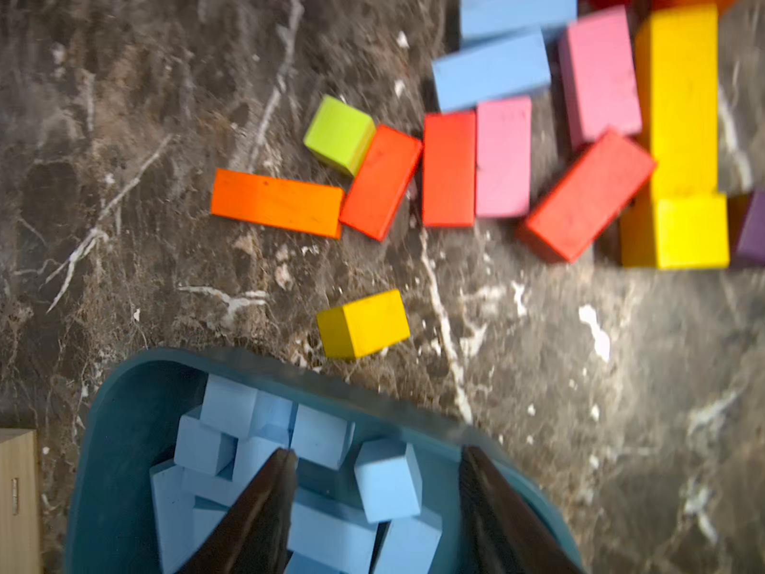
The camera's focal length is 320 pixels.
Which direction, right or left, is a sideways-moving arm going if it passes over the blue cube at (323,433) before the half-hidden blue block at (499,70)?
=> Right
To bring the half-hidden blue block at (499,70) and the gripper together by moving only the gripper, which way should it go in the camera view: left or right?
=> Right
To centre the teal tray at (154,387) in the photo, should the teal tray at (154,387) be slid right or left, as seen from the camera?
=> Right
